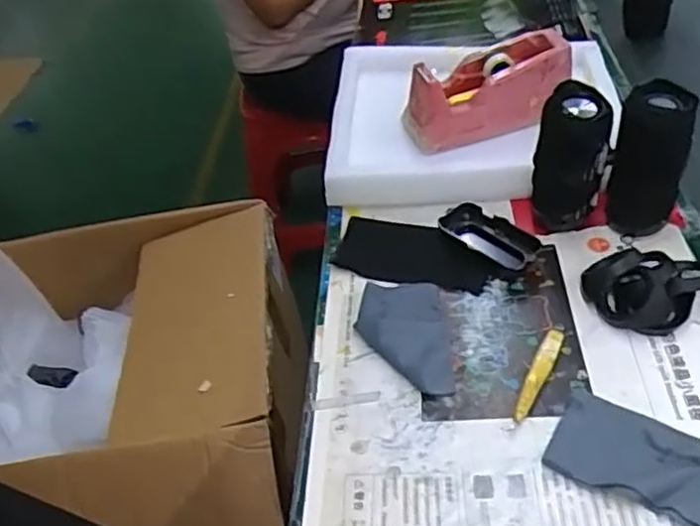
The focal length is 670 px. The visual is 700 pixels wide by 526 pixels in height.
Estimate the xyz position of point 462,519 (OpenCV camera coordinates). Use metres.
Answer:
(0.086, 0.195, 0.511)

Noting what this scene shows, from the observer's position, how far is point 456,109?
80.8 centimetres

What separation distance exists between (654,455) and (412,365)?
0.209 m

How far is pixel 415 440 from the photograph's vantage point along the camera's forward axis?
56.8 cm

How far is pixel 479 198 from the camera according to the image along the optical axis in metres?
0.783

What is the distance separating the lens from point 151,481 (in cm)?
66.2

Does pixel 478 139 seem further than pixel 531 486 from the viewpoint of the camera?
Yes

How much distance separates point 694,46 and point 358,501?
2.748 feet

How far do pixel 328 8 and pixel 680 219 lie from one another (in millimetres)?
1038

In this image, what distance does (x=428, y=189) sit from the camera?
0.776 m

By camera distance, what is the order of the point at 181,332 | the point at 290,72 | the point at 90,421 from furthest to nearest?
the point at 290,72 > the point at 181,332 > the point at 90,421

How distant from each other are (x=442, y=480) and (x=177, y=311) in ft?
1.517

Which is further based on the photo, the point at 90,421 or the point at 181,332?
the point at 181,332

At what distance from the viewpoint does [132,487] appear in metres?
0.663

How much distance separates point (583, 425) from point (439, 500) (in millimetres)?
134

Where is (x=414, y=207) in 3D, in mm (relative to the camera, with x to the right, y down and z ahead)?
(76, -65, 791)

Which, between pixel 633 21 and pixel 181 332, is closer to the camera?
pixel 181 332

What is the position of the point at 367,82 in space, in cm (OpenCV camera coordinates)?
(2.6, -26.5, 98.8)

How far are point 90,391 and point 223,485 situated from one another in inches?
8.58

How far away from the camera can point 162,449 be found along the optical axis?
0.664 metres

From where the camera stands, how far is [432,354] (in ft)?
2.040

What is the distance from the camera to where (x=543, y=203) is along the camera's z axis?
71.5 centimetres

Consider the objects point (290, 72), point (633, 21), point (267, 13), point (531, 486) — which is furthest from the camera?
point (290, 72)
